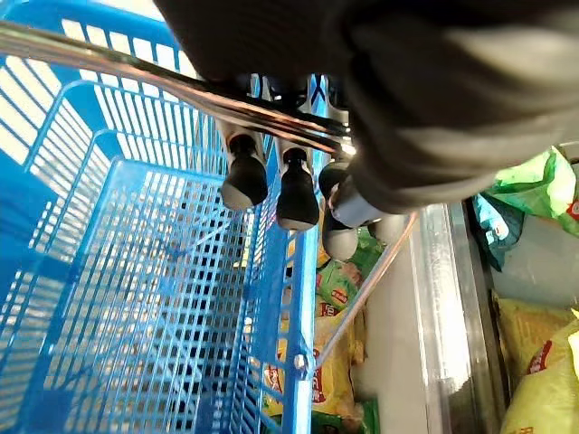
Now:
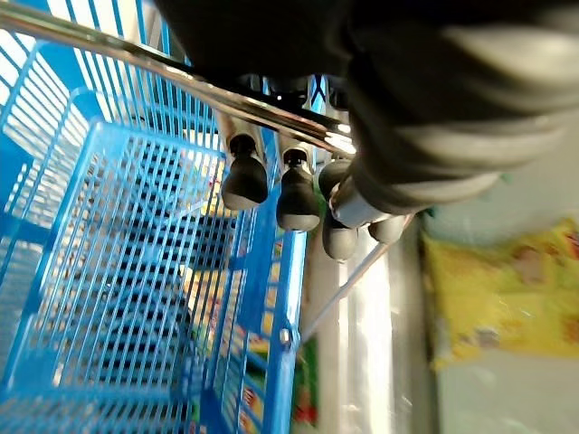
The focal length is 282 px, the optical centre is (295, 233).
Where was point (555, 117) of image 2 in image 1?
on the gripper
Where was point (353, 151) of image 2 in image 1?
on the gripper
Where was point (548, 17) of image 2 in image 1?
on the gripper
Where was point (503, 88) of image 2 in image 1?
on the gripper
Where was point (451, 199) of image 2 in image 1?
on the gripper
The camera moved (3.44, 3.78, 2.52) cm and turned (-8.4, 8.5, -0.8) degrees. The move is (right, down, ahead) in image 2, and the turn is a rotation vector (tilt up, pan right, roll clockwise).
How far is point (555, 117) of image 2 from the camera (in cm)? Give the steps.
Match in image 1: it moves with the camera, so can't triangulate
Depth by eye ≈ 5.1 cm
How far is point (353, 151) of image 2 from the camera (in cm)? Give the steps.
Match in image 1: it moves with the camera, so can't triangulate
Depth by eye ≈ 10.8 cm
